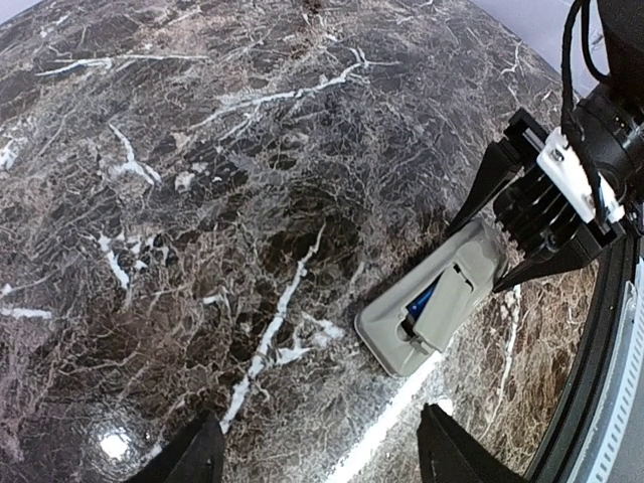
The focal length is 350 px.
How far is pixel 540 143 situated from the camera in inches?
6.76

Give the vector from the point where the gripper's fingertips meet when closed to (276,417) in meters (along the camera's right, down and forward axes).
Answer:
(-0.023, 0.043, 0.083)

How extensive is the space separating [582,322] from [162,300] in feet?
1.148

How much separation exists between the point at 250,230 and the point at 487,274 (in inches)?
6.41

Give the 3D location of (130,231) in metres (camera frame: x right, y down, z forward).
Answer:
(-0.115, -0.007, 0.196)

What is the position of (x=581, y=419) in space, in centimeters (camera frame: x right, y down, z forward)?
(23.7, 15.6, 21.4)

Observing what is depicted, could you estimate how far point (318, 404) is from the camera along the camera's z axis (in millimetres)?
183

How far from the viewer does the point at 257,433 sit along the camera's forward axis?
169 millimetres

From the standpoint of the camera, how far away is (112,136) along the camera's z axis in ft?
0.713

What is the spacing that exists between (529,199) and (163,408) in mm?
236

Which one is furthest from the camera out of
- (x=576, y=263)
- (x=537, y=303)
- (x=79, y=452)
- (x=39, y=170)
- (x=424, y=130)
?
(x=424, y=130)

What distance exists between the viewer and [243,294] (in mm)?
198

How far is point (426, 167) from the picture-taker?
0.886ft

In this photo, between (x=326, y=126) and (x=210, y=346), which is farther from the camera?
(x=326, y=126)

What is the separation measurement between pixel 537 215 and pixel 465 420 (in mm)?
140

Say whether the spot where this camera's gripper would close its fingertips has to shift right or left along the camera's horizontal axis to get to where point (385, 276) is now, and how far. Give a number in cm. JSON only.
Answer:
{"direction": "right", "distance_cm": 4.5}

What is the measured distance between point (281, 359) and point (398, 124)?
21.5 centimetres

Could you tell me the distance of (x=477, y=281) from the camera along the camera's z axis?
0.699 feet

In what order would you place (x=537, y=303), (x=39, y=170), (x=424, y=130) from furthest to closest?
(x=424, y=130), (x=537, y=303), (x=39, y=170)

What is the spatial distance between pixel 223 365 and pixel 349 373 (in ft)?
0.240

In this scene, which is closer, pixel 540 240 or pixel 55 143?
pixel 540 240

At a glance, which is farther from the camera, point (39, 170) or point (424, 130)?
point (424, 130)

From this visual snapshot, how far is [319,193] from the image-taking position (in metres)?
0.236

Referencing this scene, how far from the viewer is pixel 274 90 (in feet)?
0.874

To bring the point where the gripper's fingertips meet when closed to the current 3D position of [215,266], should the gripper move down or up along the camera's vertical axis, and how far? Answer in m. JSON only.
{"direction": "up", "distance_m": 0.040}

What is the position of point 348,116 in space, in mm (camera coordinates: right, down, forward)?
(29, -105, 273)

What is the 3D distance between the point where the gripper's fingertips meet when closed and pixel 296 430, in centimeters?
9.8
